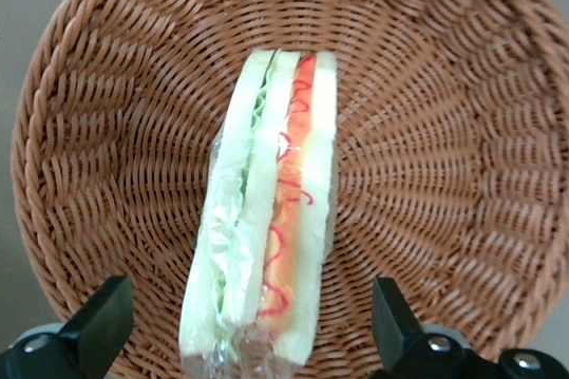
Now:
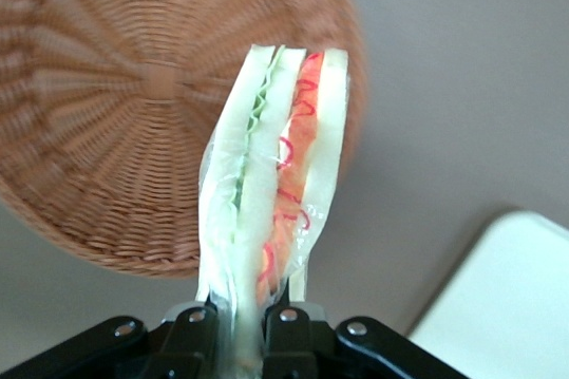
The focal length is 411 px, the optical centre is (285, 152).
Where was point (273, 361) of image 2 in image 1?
on the gripper
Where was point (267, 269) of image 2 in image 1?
moved
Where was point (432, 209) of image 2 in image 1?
out of view
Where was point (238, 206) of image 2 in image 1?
moved
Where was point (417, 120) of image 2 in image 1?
[564, 310]
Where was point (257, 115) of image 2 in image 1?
moved
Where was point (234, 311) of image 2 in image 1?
moved
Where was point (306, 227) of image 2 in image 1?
moved
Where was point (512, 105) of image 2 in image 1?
out of view
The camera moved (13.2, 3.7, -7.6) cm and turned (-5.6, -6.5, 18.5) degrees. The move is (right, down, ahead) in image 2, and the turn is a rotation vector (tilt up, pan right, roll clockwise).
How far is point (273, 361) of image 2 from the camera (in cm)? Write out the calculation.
Same point in image 1: it moves with the camera, so can't triangulate
Estimated depth ≈ 9.0 cm
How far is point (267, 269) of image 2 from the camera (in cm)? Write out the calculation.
Same point in image 1: it moved, so can't triangulate
Estimated depth ≈ 12.9 cm
